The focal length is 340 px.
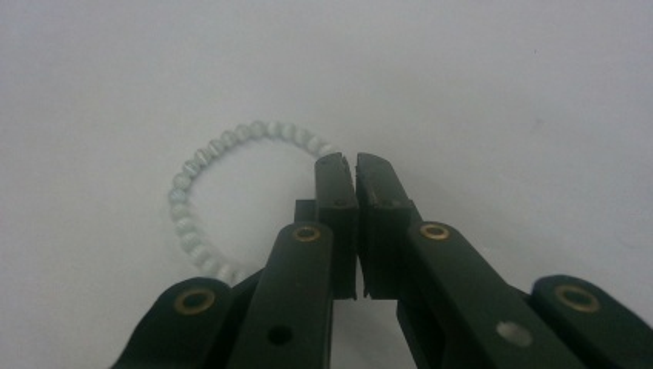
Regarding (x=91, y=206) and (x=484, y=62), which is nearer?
(x=91, y=206)

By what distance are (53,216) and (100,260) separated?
0.99 inches

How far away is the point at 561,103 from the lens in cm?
13.2

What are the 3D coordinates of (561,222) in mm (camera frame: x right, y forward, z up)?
(80, 113, -13)

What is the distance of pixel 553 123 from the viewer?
0.128 meters

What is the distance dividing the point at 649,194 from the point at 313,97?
12.5 centimetres

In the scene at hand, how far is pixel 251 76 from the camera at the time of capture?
13.7cm

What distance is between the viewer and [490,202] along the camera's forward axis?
0.116 meters

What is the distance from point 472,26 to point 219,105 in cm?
11.4

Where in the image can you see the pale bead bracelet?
[216, 202]

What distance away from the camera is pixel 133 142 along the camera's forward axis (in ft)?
0.409

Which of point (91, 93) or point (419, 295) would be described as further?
point (91, 93)

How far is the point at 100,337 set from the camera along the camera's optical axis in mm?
98

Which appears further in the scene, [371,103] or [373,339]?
[371,103]

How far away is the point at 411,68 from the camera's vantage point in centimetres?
13.8

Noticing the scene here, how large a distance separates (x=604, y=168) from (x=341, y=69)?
0.105 m

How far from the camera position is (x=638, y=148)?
0.124 m

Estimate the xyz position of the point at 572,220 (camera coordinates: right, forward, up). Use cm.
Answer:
(8.4, 11.3, -1.2)
